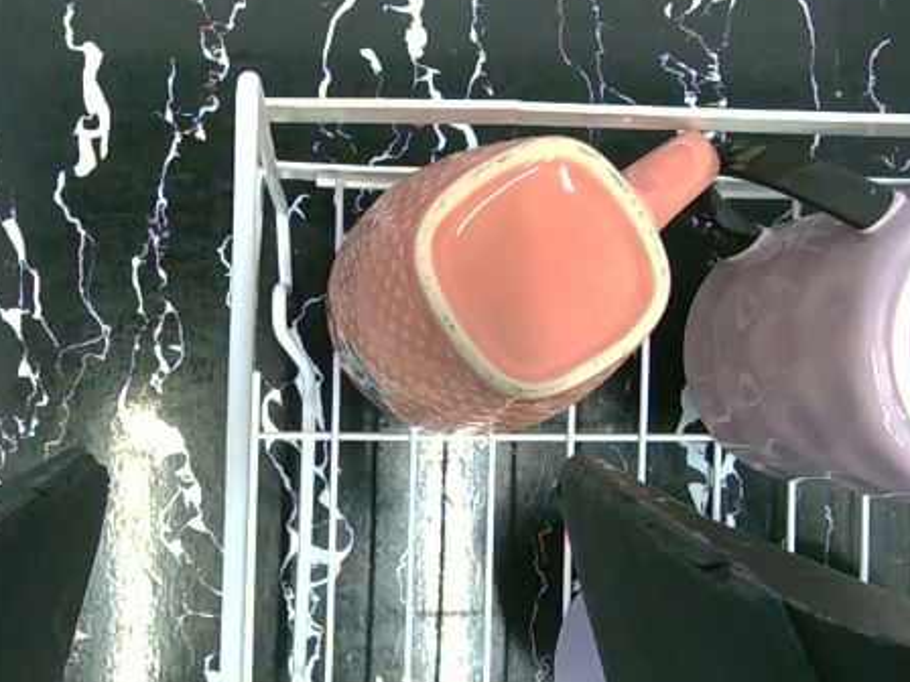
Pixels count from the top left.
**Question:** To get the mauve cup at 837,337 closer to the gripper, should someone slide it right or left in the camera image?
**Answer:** left

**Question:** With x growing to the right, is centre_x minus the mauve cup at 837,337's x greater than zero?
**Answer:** no

